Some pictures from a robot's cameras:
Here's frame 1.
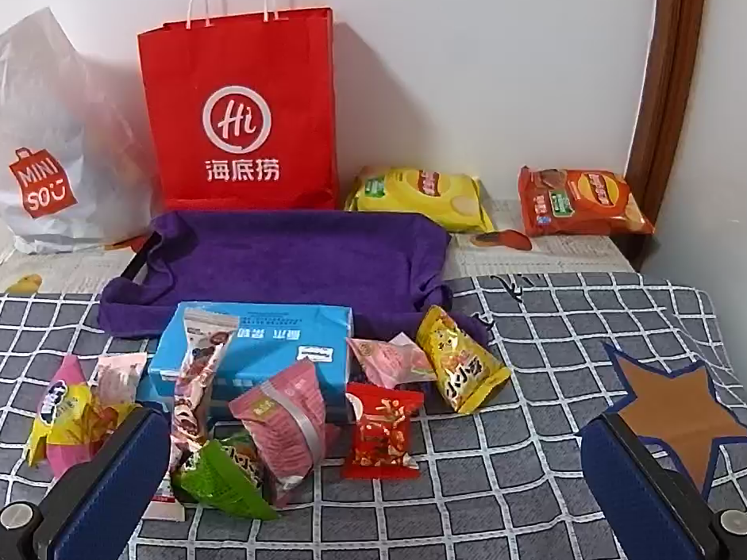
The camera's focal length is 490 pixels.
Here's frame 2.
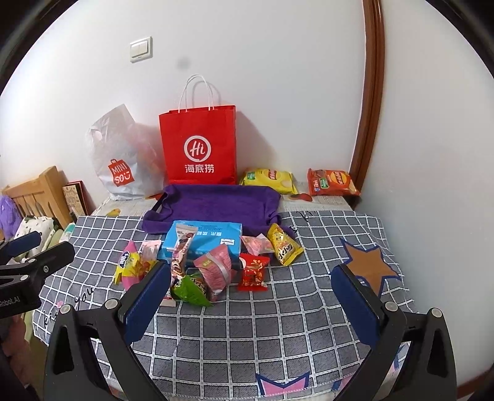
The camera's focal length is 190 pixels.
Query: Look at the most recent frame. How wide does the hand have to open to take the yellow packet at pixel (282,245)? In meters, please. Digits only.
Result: 0.045
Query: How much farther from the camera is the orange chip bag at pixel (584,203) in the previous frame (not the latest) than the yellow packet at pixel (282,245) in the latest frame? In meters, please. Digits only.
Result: 0.254
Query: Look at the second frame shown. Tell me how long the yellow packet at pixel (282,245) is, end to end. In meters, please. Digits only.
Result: 0.083
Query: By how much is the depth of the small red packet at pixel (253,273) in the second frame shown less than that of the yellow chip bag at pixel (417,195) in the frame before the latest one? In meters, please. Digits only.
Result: 0.297
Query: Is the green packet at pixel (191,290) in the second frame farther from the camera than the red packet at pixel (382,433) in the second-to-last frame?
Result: no
